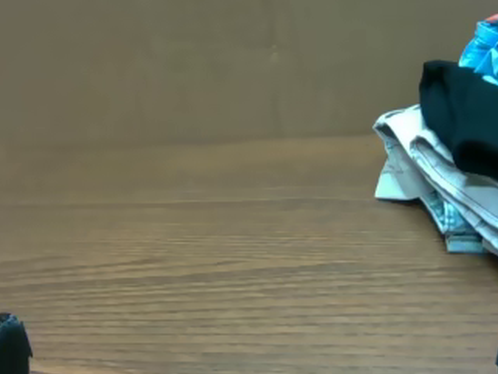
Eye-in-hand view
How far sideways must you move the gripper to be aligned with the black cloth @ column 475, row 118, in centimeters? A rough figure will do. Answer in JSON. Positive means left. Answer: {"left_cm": -15}
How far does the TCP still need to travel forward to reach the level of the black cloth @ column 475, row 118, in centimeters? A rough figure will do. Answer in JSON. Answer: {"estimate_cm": 26}
